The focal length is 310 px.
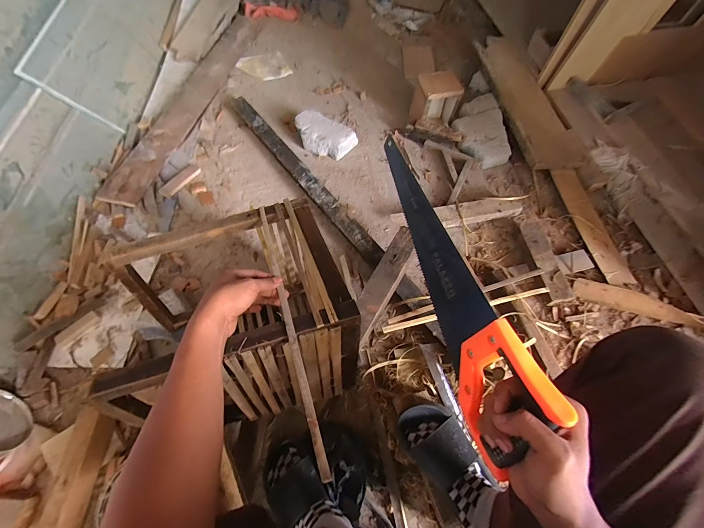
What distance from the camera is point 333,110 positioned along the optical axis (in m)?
1.165

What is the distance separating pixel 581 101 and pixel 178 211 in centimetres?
143.1

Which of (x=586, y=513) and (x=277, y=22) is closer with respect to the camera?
(x=586, y=513)

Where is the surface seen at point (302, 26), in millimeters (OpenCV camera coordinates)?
(-224, -1080, 1390)

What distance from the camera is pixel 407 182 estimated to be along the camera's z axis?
0.421 meters

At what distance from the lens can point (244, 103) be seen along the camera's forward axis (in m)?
1.123

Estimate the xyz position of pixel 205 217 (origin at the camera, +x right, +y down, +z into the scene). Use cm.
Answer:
(-45.4, -14.3, 94.7)

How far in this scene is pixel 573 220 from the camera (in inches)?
37.47

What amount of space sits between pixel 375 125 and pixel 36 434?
1.275 m

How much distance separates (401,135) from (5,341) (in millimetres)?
1260

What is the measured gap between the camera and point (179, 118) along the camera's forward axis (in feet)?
3.537

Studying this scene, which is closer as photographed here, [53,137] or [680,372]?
[680,372]

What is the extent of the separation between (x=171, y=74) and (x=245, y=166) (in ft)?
1.859

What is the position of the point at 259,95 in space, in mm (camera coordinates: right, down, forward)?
(-366, -662, 1204)

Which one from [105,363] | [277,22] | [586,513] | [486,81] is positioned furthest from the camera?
[277,22]

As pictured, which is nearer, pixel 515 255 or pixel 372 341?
pixel 372 341

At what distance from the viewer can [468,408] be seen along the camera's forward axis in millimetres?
343

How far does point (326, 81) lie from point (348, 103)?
0.162 m

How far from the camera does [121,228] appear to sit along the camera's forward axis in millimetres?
912

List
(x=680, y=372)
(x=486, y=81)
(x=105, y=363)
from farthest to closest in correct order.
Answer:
1. (x=486, y=81)
2. (x=105, y=363)
3. (x=680, y=372)

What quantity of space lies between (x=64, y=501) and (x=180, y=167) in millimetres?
898

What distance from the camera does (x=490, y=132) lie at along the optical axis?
3.481ft

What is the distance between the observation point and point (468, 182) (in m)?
1.052
